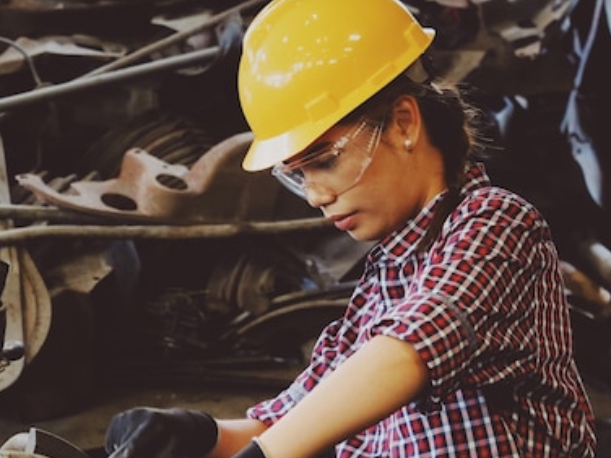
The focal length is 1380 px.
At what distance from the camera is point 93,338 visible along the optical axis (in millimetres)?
4086

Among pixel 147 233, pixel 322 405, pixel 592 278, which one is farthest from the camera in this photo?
pixel 592 278

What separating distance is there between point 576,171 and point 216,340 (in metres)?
1.65

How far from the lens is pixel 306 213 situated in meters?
4.37

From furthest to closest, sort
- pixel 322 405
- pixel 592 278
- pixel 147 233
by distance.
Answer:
1. pixel 592 278
2. pixel 147 233
3. pixel 322 405

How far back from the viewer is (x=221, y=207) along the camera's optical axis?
4186 mm

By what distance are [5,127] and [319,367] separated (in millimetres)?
2505

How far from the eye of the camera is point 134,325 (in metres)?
4.27

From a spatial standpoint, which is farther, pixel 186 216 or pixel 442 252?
pixel 186 216

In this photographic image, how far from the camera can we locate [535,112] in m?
5.24

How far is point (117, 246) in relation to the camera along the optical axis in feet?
13.8

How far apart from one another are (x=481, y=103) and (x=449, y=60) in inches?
10.7

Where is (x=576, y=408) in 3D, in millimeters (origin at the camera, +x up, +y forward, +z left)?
(-259, 1997, -390)

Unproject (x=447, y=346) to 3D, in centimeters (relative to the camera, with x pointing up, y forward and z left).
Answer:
(-15, 176, -18)

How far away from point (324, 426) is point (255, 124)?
0.55m

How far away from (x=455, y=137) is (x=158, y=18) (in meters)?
2.84

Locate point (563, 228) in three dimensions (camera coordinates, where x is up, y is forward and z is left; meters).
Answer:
(0.00, 5.18, -0.96)

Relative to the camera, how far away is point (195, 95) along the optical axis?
4.73m

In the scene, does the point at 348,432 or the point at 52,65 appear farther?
the point at 52,65

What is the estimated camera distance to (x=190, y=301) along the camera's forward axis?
4257 millimetres

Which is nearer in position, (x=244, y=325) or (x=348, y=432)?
(x=348, y=432)

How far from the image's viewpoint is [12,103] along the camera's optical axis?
4.15 metres

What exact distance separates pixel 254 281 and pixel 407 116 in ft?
7.54
